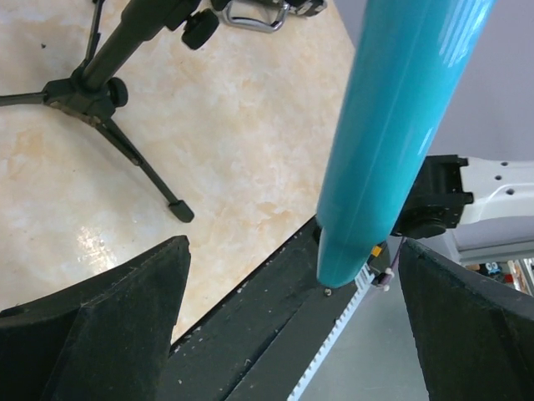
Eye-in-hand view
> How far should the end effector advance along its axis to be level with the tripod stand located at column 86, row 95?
That'd be 12.1 centimeters.
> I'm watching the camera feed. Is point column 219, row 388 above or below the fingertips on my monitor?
Point column 219, row 388 appears below the fingertips in the image.
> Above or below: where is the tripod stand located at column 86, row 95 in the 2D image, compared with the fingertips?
The tripod stand located at column 86, row 95 appears above the fingertips in the 2D image.
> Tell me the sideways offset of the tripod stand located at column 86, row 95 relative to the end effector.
Looks like 13.3 centimeters left.
